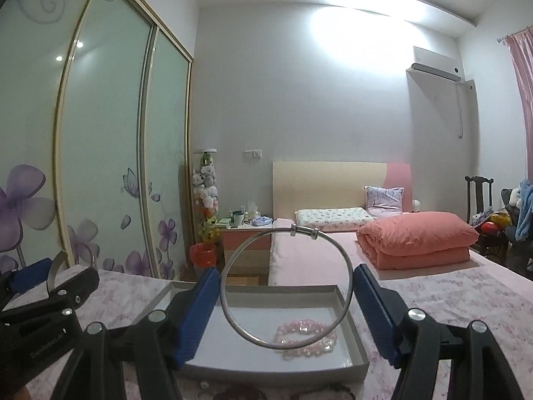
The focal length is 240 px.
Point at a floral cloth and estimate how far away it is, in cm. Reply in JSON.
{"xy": [338, 219], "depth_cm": 194.8}
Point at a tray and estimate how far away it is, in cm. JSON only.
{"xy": [225, 357], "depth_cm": 26.9}
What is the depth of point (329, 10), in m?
2.029
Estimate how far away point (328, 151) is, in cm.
230.2
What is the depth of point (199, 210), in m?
2.187
